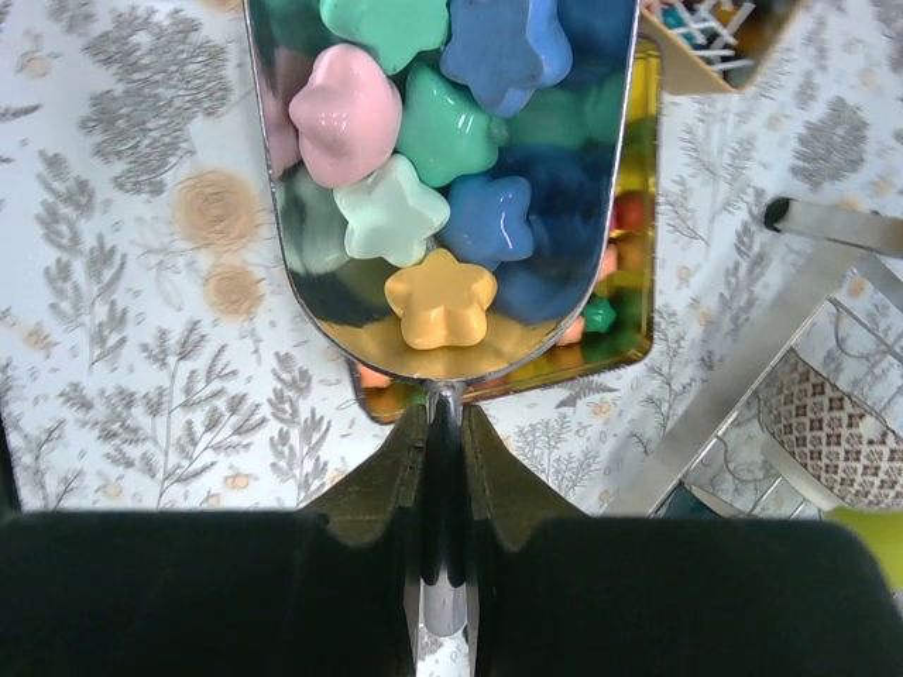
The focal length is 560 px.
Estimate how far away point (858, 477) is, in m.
0.303
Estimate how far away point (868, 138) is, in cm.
37.4
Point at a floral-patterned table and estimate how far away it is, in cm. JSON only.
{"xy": [141, 353], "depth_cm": 29.4}
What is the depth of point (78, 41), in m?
0.239
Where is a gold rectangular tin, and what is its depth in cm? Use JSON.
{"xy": [634, 282], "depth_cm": 31.2}
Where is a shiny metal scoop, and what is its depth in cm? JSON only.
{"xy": [325, 322], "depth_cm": 11.0}
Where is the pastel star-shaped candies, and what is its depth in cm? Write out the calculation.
Position in the image: (440, 298)
Edges: (400, 320), (495, 280)
Span in pixels = √((495 − 400)² + (320 − 280)²) = 103 px
Real span ≈ 2.1 cm
Distance from the camera = focal length × real span / span in pixels = 560 × 2.1 / 103 = 11.4 cm
